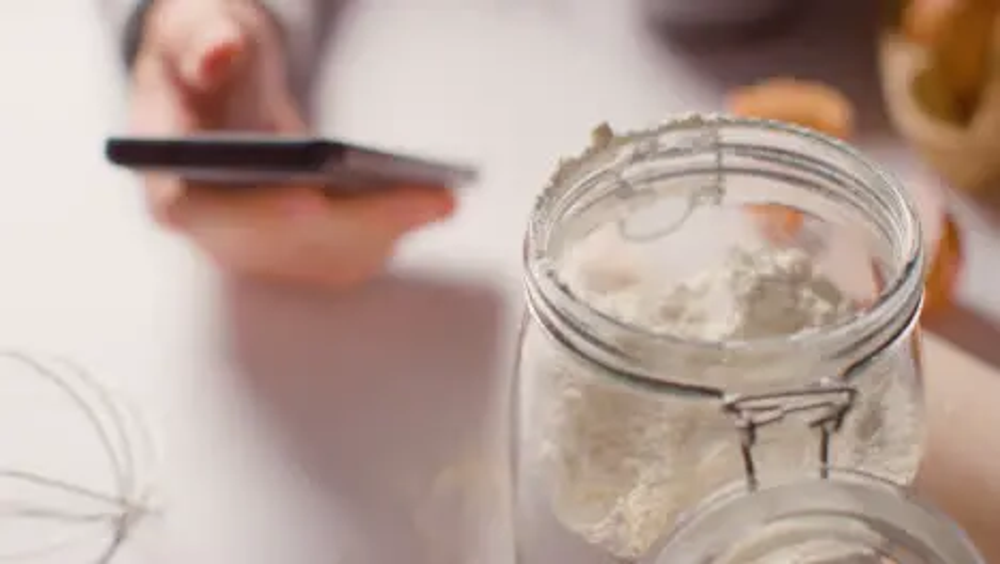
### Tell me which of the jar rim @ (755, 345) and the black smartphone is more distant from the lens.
black smartphone

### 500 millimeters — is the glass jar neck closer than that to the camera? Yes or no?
No

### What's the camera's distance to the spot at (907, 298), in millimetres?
654

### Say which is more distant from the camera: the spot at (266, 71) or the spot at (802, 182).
spot at (266, 71)

